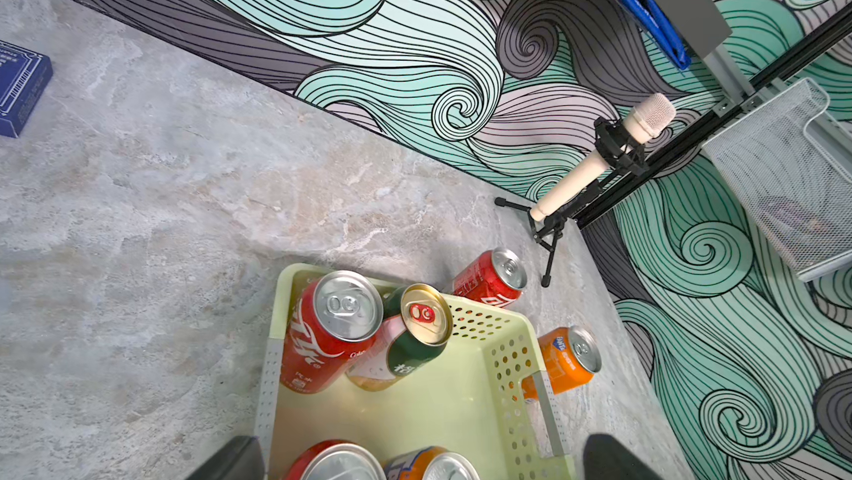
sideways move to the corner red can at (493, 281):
right 80 mm
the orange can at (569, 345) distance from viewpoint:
380 mm
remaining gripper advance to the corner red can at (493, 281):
265 mm
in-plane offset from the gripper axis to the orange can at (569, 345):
right 167 mm, down 164 mm
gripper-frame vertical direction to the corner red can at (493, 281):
down
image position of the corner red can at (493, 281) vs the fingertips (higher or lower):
higher
